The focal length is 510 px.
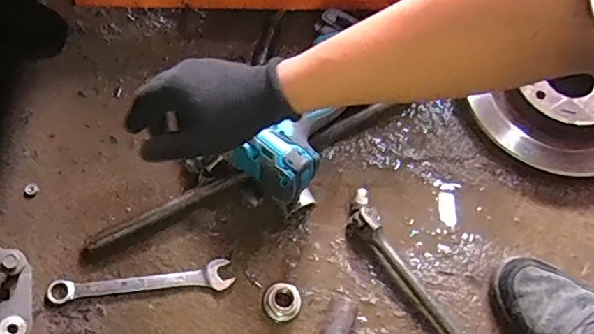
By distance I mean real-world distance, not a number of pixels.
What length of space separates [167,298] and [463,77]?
0.380 m

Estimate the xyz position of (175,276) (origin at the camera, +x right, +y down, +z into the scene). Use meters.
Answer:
(-0.137, 0.123, 0.558)

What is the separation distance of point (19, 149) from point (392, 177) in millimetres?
471

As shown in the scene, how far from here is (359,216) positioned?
596 millimetres

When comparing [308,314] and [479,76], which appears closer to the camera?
[479,76]

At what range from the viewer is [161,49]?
0.686 meters

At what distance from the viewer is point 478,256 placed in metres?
0.618

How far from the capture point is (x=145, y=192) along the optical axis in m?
0.604

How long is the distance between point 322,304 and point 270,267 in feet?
0.232

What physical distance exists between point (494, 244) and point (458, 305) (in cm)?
9.1

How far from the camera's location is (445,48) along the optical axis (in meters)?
0.354

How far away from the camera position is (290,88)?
0.405 meters

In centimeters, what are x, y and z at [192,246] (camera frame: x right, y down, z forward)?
(-12.2, 9.2, 57.9)

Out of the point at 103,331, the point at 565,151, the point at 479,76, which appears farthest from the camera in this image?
the point at 565,151

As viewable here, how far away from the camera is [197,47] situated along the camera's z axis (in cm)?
69.3

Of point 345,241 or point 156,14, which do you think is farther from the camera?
point 156,14

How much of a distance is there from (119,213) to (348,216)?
274 mm

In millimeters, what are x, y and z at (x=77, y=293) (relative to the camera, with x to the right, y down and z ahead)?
(-244, 141, 538)

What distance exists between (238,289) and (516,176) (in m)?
0.371

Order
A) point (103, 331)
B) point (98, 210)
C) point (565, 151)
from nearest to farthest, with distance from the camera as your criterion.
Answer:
point (103, 331) → point (98, 210) → point (565, 151)

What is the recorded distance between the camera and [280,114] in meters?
0.419

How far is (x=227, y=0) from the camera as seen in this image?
2.224 ft
